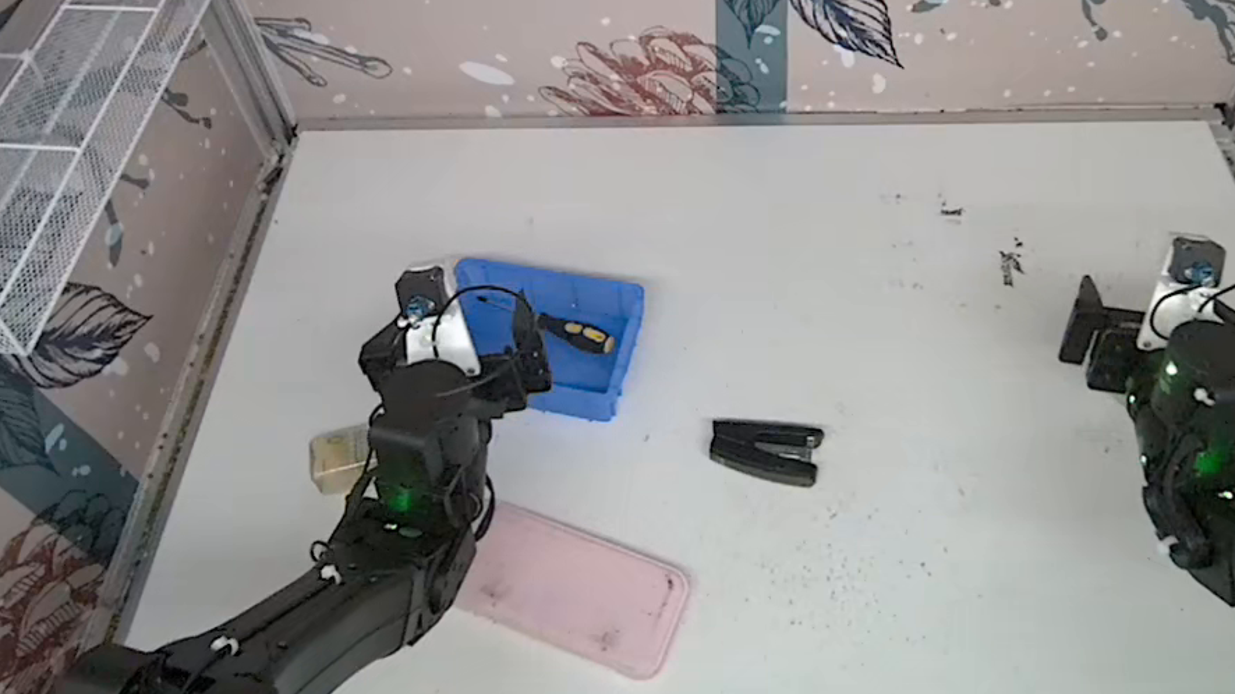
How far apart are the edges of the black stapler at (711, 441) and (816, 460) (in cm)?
9.8
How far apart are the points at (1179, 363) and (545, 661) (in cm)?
54.8
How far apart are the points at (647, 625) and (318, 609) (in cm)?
34.6
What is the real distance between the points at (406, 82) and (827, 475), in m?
0.688
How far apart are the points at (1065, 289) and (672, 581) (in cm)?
52.0
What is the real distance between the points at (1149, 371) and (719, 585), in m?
0.397
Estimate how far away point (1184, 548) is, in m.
0.651
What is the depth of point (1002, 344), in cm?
104.6
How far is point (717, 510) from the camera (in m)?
0.925
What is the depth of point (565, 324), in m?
1.019
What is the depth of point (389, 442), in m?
0.642
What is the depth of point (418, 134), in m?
1.257
